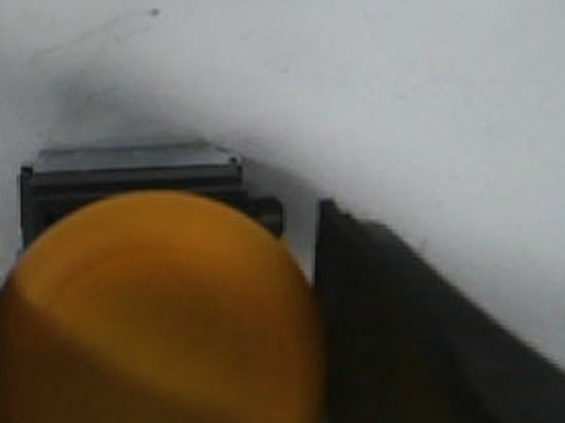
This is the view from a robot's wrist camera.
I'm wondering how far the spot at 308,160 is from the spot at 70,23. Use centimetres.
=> 5.2 centimetres.
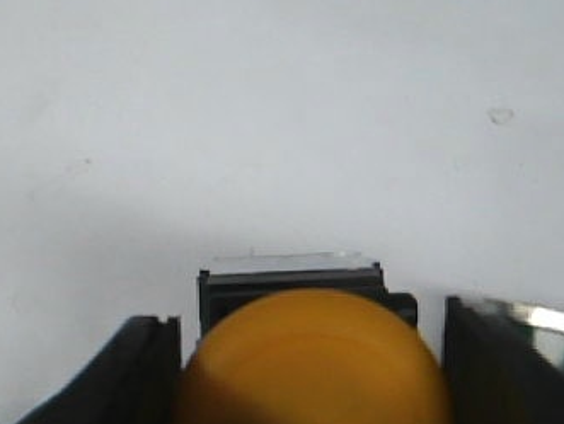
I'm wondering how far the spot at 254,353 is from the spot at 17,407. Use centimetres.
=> 20.7 centimetres.
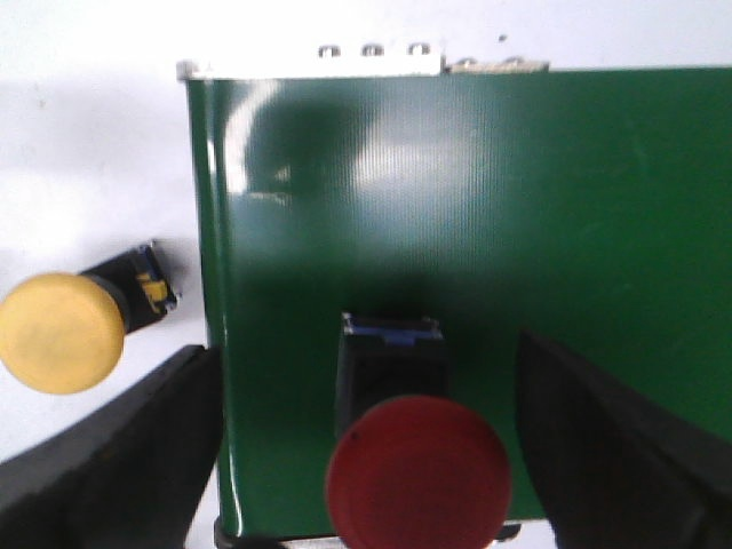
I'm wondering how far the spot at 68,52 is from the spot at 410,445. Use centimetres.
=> 21.5 centimetres.
